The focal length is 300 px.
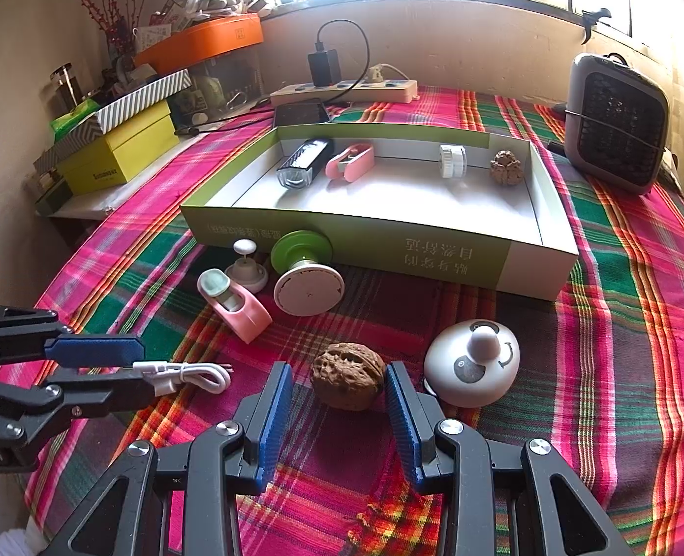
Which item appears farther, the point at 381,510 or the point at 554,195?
the point at 554,195

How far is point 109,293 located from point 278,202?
0.529 feet

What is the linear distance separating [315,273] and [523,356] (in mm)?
105

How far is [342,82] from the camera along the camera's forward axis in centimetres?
45.6

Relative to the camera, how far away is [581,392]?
0.332ft

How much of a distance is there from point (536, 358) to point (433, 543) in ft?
0.31

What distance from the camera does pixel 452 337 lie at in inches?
4.66

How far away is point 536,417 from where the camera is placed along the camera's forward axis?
0.328 ft

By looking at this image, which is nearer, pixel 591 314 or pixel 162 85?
pixel 591 314

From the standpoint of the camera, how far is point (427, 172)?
235mm

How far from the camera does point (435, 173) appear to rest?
233 mm

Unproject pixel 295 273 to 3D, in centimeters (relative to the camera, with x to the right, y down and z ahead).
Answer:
(-2.0, -0.2, 13.2)

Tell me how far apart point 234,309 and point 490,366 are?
117 mm

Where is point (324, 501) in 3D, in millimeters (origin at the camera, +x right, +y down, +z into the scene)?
(-6, 84, 92)

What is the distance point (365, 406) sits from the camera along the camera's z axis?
111 millimetres

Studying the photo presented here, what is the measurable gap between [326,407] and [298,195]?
0.548 feet

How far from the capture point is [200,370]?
12.7 cm

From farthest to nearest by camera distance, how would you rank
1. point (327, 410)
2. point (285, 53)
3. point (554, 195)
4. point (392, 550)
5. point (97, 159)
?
point (285, 53)
point (97, 159)
point (554, 195)
point (327, 410)
point (392, 550)

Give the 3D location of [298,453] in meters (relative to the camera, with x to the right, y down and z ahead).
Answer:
(-0.017, 0.071, 0.107)

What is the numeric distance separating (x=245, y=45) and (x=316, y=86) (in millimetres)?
203

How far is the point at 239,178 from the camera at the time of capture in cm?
23.9

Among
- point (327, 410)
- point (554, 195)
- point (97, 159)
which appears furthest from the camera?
point (97, 159)

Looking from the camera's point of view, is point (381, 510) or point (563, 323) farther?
point (563, 323)
